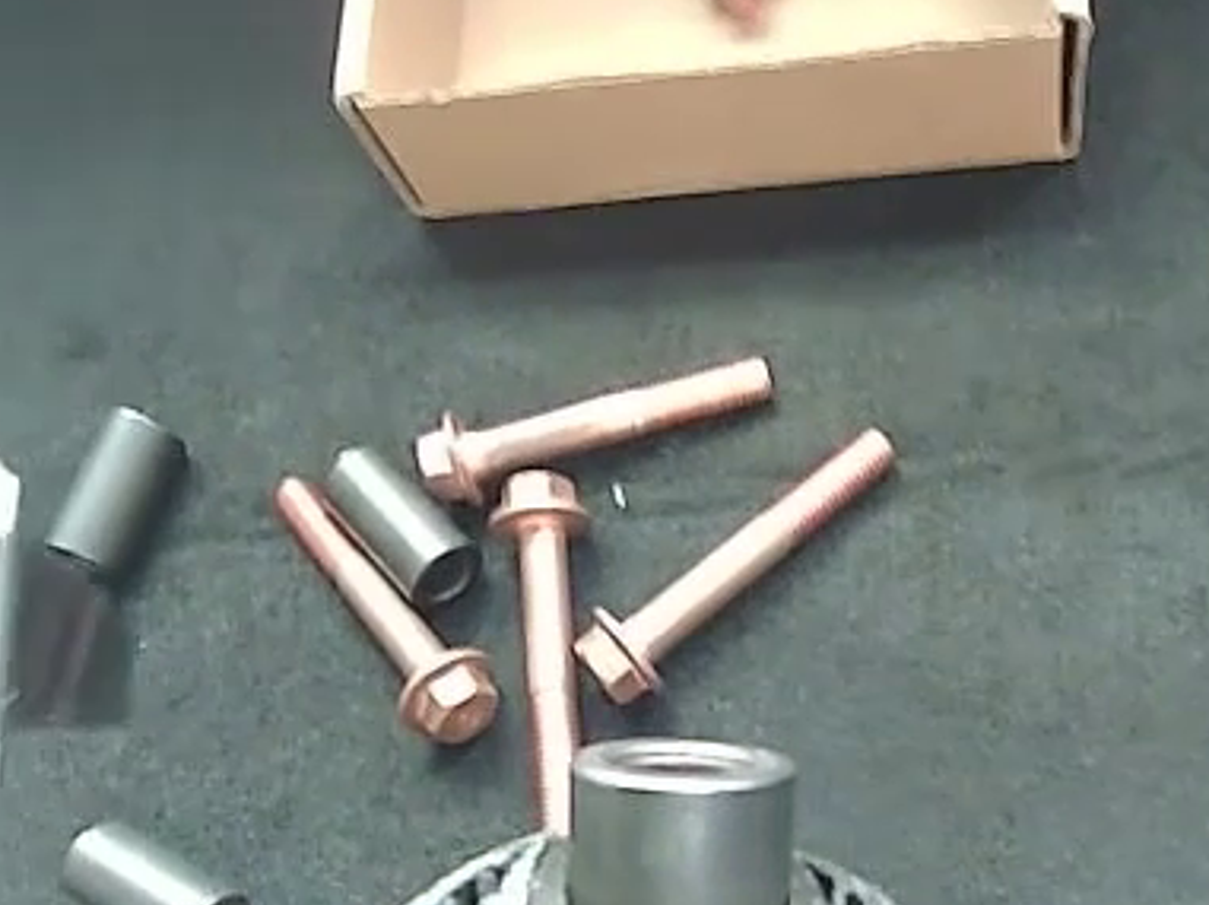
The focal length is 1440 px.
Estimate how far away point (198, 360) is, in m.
0.362
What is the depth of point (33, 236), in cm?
39.2
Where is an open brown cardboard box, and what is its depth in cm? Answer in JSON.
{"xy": [706, 119], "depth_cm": 31.1}
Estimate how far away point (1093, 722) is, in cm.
27.4
